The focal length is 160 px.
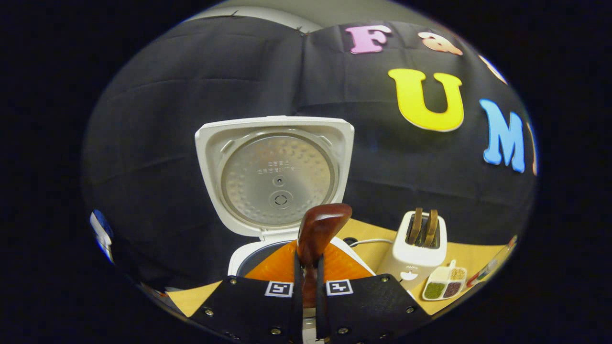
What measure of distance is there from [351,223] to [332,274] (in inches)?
21.83

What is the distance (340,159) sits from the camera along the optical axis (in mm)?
244

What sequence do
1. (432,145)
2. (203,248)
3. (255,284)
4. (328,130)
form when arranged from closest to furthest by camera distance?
(255,284) → (328,130) → (432,145) → (203,248)

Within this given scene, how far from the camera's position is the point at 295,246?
0.402 feet

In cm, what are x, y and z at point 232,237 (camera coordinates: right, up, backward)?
(-53.1, -50.6, -90.6)

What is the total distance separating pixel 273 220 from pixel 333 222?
19.4 cm

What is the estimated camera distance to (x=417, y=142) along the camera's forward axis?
1.630ft

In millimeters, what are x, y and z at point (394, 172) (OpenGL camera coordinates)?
(387, 10, -594)

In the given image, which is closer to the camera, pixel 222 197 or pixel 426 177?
pixel 222 197

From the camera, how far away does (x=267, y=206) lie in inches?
9.35

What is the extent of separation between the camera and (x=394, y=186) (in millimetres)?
604

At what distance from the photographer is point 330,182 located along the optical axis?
0.258 meters

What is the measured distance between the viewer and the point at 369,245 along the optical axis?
432mm

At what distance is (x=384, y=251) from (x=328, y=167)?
395 millimetres

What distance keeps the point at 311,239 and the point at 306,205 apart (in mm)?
175

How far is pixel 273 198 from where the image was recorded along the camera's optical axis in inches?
9.26

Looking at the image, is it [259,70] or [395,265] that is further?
[259,70]

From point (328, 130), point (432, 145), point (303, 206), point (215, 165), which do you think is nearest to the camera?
point (215, 165)

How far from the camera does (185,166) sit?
625 millimetres

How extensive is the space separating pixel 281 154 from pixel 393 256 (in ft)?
0.942

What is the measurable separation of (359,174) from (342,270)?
0.665 metres

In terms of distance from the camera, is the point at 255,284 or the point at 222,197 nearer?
the point at 255,284

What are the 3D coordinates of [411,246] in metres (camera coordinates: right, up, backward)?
(0.205, -0.160, -0.213)
